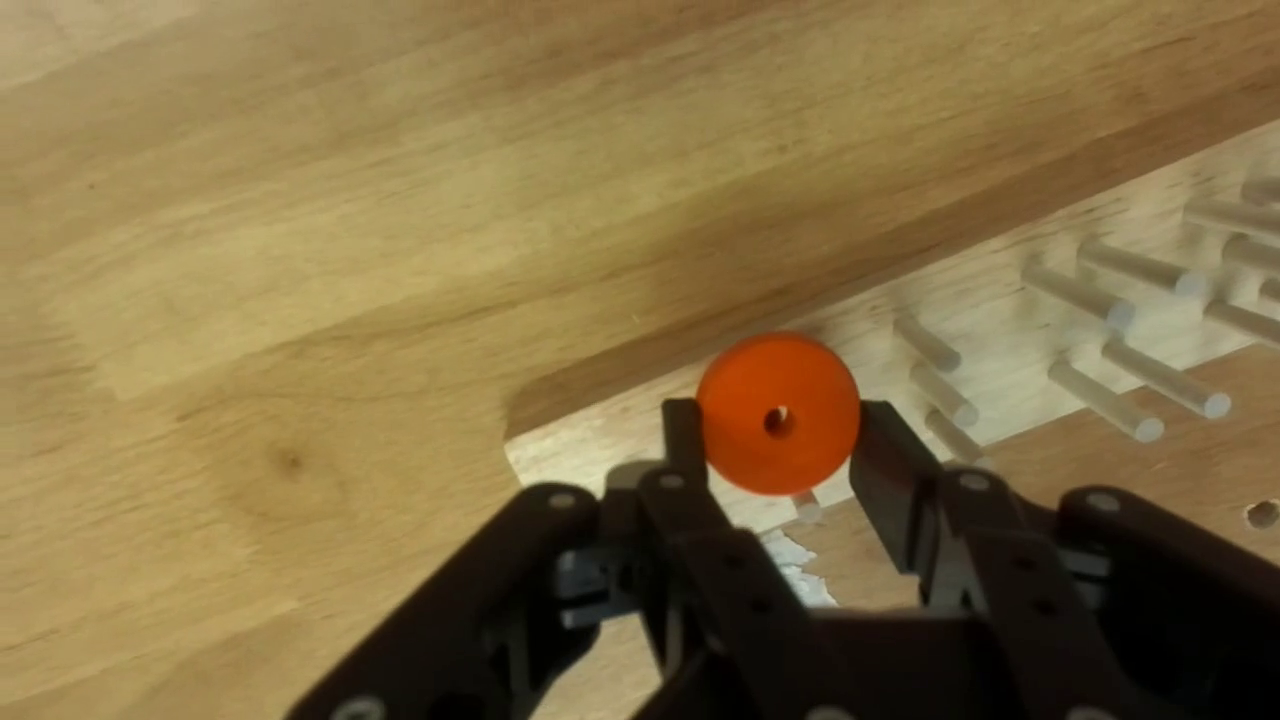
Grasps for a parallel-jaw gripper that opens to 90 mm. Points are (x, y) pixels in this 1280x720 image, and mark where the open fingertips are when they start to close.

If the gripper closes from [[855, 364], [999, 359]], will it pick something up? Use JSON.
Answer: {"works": true}

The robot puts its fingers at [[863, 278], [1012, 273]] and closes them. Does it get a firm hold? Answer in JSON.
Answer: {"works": false, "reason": "misses"}

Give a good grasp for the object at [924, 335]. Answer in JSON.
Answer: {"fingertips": [[872, 368], [983, 359]]}

